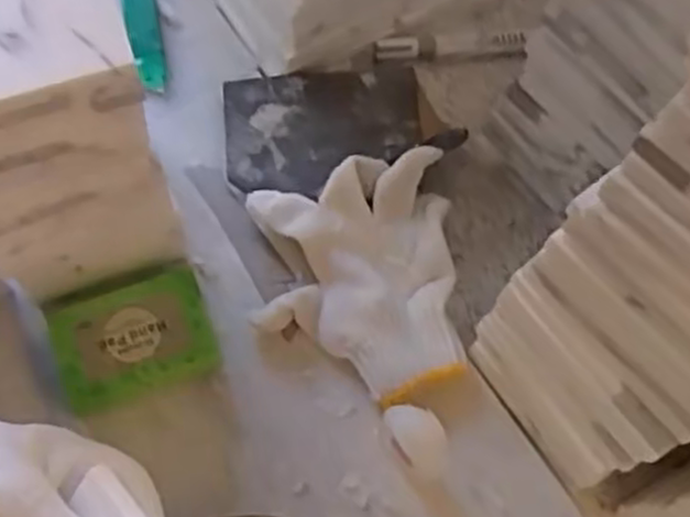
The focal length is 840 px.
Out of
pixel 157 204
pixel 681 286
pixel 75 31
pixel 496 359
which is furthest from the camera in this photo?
pixel 496 359

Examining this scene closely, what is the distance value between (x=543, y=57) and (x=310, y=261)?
0.179 meters

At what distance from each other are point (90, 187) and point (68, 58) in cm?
9.0

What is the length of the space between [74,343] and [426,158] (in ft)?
0.804

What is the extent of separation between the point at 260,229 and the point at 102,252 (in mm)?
113

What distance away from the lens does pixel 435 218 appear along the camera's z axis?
54.0 centimetres

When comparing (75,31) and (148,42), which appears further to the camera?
(148,42)

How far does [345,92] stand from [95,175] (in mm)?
249

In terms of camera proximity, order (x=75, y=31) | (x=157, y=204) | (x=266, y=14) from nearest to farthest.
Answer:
1. (x=75, y=31)
2. (x=157, y=204)
3. (x=266, y=14)

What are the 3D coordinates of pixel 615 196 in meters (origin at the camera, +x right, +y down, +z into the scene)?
(0.091, -0.021, 0.296)

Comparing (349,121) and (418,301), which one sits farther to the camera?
(349,121)

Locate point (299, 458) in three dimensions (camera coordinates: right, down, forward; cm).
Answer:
(-2.7, 11.9, 49.6)

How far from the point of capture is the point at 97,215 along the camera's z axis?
0.433m

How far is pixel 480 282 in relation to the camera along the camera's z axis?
21.88 inches

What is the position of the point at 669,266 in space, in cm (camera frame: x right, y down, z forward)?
(11.1, 0.3, 30.2)

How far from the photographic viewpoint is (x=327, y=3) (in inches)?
21.29

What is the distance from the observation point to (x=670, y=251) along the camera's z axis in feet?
0.969

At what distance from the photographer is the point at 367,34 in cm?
60.3

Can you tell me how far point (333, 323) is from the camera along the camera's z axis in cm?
51.0

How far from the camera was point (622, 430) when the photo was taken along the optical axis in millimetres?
410

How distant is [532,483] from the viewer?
0.501 metres

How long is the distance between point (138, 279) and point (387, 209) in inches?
6.44

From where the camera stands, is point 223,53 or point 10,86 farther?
point 223,53
